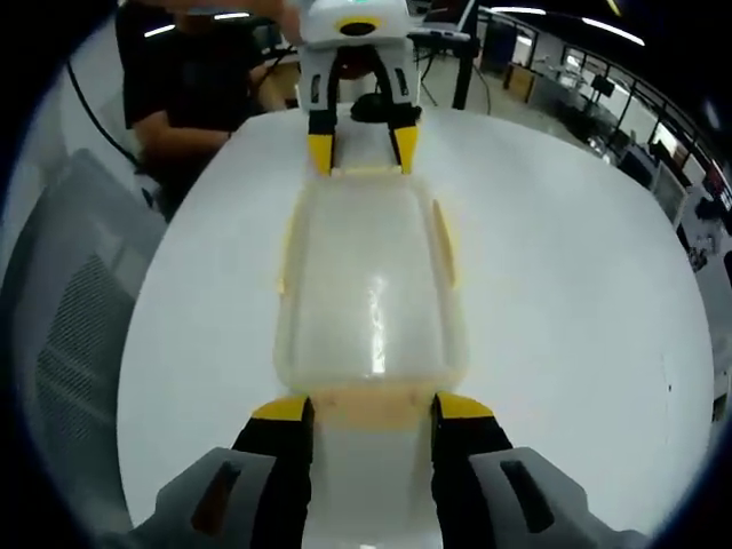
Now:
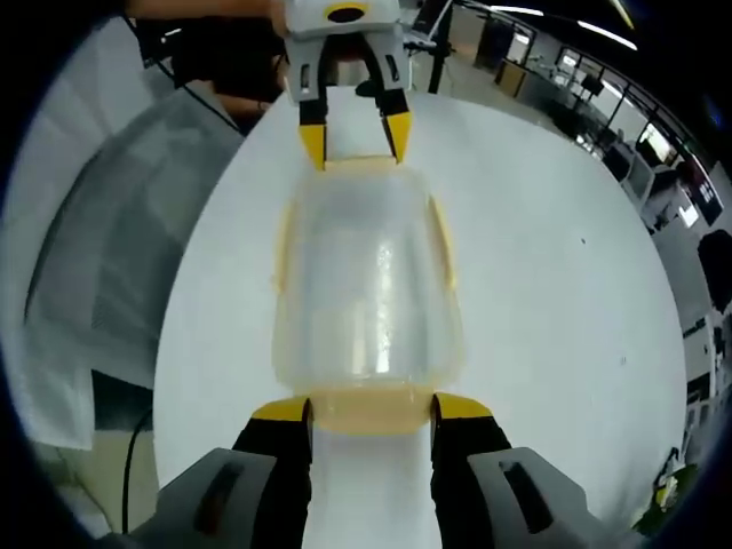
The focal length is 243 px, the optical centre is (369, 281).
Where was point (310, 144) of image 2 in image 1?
moved
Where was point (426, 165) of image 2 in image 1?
[504, 329]
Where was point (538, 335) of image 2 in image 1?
out of view
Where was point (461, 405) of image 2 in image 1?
on the gripper
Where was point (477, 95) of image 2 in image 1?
[489, 103]
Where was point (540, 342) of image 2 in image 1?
out of view
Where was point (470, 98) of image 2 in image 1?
[482, 107]
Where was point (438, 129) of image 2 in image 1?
[506, 197]
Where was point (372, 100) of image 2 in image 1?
[379, 128]
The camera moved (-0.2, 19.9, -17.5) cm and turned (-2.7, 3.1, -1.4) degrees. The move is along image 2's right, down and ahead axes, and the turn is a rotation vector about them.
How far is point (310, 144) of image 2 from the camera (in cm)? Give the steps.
Match in image 1: it moved, so can't triangulate
Depth by eye ≈ 17.3 cm
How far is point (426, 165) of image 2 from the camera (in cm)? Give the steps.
Match in image 1: (504, 329)
Lens distortion: too large to triangulate
Depth by eye ≈ 32.2 cm
